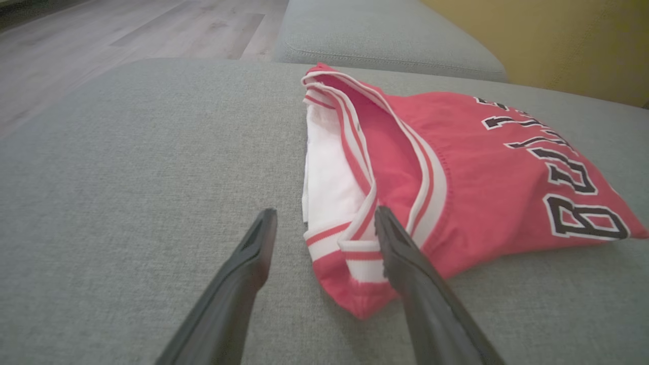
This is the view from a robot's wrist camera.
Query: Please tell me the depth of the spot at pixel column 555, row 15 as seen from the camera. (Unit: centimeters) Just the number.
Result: 49.0
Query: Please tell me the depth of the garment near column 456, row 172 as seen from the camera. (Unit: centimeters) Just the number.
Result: 15.2
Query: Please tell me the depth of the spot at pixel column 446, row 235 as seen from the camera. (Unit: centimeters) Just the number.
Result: 13.0
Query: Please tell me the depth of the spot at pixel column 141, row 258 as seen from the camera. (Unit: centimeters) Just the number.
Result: 13.7
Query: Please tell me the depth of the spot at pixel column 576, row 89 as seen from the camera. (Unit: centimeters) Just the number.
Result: 50.7
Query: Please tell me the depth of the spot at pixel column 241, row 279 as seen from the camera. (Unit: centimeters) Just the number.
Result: 7.2
